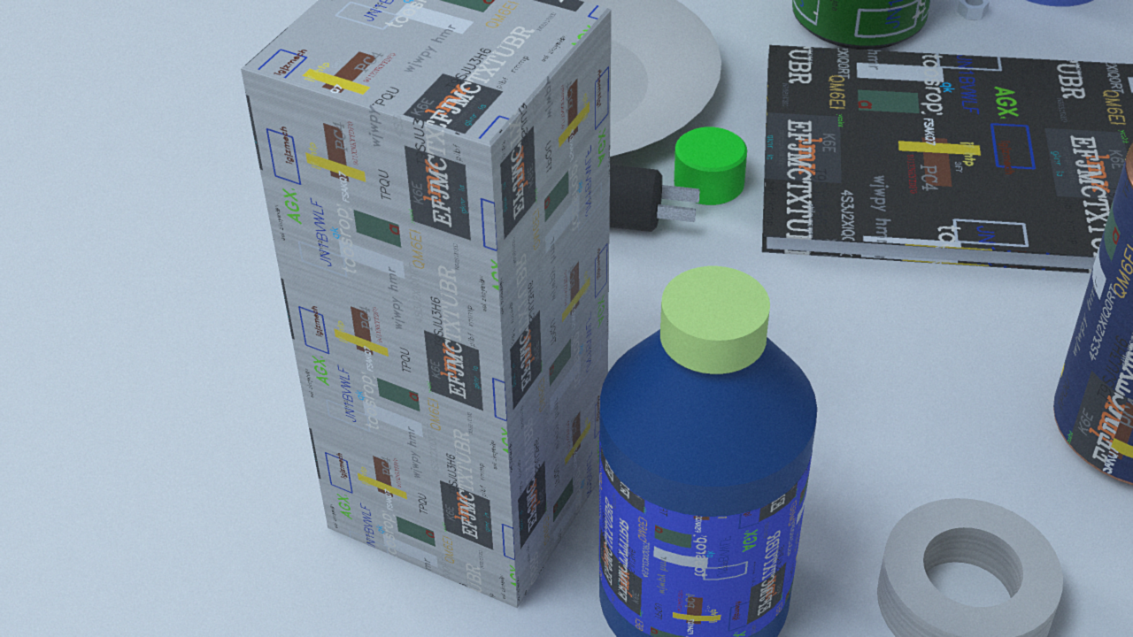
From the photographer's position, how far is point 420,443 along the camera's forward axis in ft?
1.593

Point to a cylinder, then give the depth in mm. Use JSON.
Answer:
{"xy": [711, 164], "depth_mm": 658}

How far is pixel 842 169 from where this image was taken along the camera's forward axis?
0.672m

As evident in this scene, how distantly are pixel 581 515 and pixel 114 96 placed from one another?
0.332m

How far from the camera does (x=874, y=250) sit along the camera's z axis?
643 mm

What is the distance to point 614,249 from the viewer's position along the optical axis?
65.1 centimetres

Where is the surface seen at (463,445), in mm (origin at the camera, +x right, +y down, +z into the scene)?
(-31, 39, 475)

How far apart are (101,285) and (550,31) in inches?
11.55

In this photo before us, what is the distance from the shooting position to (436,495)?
50.0 cm

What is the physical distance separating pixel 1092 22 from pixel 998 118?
0.112m

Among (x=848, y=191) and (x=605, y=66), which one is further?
(x=848, y=191)

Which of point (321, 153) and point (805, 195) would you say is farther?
point (805, 195)

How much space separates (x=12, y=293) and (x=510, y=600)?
0.259 metres

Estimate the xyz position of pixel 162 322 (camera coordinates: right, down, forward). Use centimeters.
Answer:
(-16.1, 0.2, 62.3)

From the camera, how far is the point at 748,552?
463mm

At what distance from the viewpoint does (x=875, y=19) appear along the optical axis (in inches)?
28.99

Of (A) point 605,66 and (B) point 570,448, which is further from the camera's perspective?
(B) point 570,448

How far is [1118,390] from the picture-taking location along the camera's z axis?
0.531 metres
